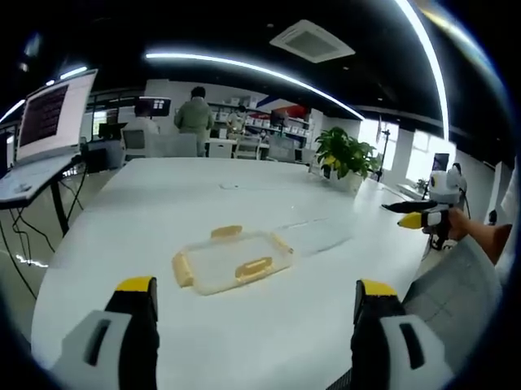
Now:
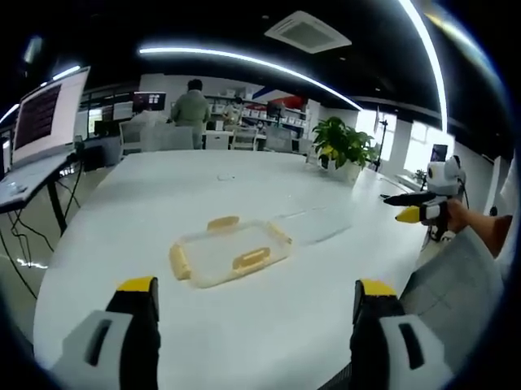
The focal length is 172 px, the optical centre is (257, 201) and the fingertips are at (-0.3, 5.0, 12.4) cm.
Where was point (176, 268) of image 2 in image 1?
[179, 276]
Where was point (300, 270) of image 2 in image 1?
[302, 279]
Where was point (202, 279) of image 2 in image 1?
[204, 287]
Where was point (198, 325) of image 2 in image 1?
[199, 330]
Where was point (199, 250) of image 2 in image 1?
[203, 259]
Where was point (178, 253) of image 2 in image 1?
[181, 262]
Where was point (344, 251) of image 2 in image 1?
[345, 261]
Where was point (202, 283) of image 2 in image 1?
[204, 291]
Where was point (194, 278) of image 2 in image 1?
[196, 285]
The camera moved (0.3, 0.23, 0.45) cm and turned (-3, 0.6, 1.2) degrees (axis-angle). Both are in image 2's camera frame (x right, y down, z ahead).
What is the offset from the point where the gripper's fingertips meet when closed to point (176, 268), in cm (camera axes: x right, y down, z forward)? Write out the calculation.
In image 1: (179, 276)
Lens distortion: too large to triangulate
Estimated depth ≈ 21.0 cm
Right of the camera ≈ -11.4 cm
Down from the camera ≈ 9.5 cm
From the fingertips = (right, down, depth) - fingertips = (-11.4, 9.5, 21.0) - (-0.3, 5.0, 12.4) = (-11.1, 4.5, 8.6) cm
Between the fingers? no
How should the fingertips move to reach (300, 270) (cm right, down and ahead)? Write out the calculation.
In image 1: (302, 279)
Lens distortion: small
Without the rotation = (302, 279) rotated by (3, -0.6, -1.2) degrees = (301, 267)
Shift in y = 267 - 270 = -3 px, too small to triangulate
Estimated depth ≈ 24.9 cm
Right of the camera ≈ 6.8 cm
Down from the camera ≈ 10.8 cm
From the fingertips = (right, down, depth) - fingertips = (6.8, 10.8, 24.9) - (-0.3, 5.0, 12.4) = (7.1, 5.8, 12.5) cm
Between the fingers? no
